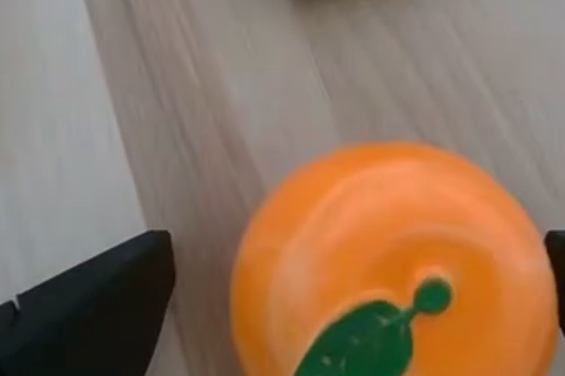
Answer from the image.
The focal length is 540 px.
- tip-to-orange ball offset: 0in to the right / 1in up / 1in back
